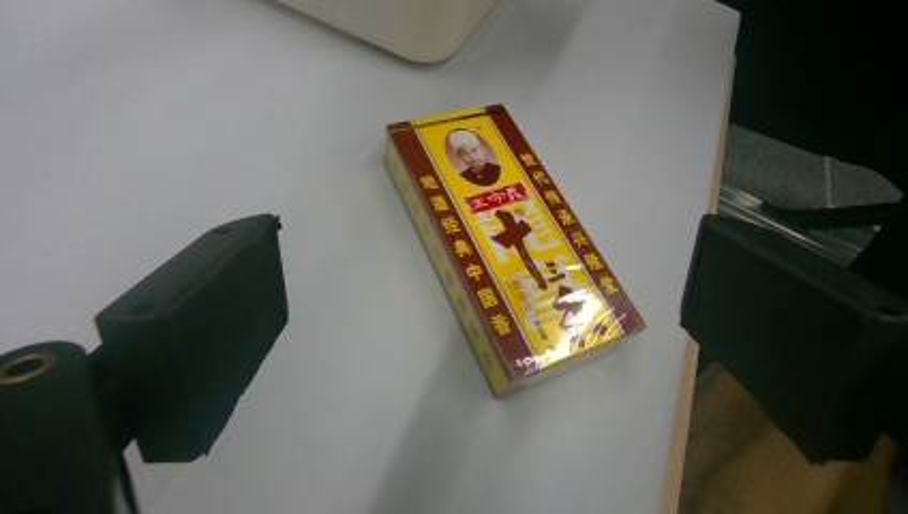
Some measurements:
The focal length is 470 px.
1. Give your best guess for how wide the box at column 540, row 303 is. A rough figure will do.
6 cm
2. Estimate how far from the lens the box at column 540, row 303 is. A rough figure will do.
17 cm
